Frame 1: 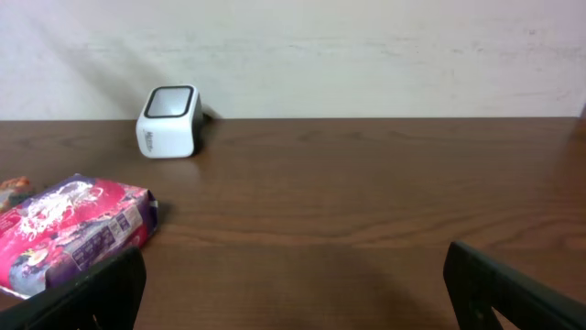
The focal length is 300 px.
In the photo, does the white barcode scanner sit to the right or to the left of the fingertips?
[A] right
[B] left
B
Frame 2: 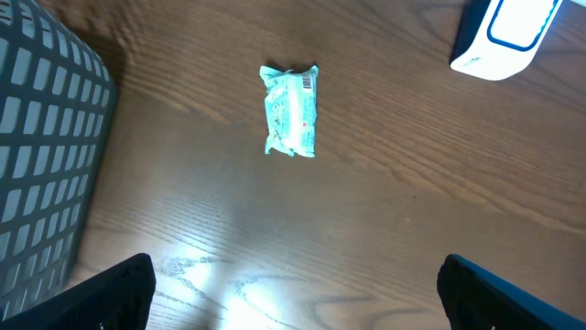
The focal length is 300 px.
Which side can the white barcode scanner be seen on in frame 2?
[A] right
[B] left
A
